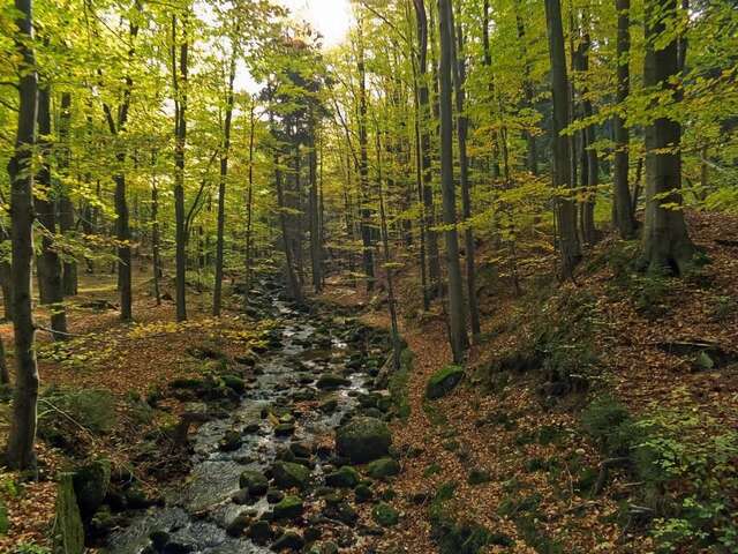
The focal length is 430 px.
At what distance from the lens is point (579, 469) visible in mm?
6656

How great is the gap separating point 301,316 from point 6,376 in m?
19.1

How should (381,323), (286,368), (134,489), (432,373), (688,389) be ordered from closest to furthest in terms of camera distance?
(688,389)
(134,489)
(432,373)
(286,368)
(381,323)

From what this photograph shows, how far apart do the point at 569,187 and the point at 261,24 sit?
335 inches

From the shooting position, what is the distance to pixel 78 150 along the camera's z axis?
22.3 ft

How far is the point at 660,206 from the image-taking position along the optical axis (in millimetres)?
8344

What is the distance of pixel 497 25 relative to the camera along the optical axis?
16859 mm

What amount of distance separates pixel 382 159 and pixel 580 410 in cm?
1666

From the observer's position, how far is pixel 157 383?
41.0 ft

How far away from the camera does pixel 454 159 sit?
76.4 feet

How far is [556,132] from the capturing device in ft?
36.7

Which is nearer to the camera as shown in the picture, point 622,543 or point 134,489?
point 622,543

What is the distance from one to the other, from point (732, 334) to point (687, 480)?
3.41 m

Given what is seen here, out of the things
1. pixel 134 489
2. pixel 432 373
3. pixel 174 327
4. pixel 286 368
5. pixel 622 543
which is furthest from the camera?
pixel 286 368

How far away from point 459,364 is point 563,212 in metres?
5.19

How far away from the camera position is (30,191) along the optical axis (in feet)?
20.3

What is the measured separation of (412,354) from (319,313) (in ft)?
43.7

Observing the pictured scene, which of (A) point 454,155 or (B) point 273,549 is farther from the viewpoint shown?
(A) point 454,155

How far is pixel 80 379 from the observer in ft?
37.1

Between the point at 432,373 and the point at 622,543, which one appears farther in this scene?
the point at 432,373

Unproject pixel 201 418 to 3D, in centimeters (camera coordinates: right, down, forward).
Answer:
(-482, 406, 1224)

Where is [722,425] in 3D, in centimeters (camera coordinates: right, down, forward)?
(445, 187, 536)

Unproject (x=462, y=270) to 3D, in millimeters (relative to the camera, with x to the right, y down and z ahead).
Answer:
(4649, -314, 21062)
